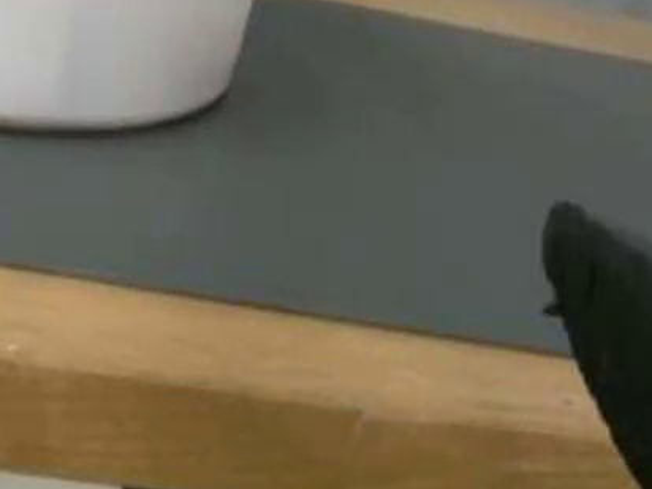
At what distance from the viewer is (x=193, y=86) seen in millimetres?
294

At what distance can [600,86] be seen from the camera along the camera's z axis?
518 millimetres

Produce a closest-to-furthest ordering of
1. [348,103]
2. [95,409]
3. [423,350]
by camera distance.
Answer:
1. [95,409]
2. [423,350]
3. [348,103]

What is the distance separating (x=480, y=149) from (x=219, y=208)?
0.490 feet

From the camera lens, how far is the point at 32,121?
24.8 centimetres

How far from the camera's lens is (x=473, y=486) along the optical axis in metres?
0.202

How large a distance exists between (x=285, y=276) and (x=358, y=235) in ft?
0.134

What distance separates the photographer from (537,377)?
215 mm

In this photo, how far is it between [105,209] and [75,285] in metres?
0.037

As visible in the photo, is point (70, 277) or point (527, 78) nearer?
point (70, 277)

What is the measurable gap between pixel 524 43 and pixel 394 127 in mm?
275

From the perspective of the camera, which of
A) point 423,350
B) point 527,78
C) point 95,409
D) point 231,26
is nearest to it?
point 95,409

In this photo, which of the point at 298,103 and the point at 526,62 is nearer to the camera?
the point at 298,103

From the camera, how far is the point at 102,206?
0.228 m

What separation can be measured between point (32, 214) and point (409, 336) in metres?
0.110

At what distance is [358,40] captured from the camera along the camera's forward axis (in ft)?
1.610

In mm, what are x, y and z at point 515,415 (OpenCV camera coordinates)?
(45, 31, 200)

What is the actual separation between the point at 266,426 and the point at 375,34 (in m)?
0.363

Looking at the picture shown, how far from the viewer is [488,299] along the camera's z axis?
0.785 ft

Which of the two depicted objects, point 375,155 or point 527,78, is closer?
point 375,155

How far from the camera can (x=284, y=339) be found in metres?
0.201

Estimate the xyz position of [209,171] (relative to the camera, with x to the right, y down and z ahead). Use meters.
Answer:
(-0.041, -0.020, 0.269)

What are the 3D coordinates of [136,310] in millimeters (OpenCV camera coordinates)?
(-49, 13, 195)
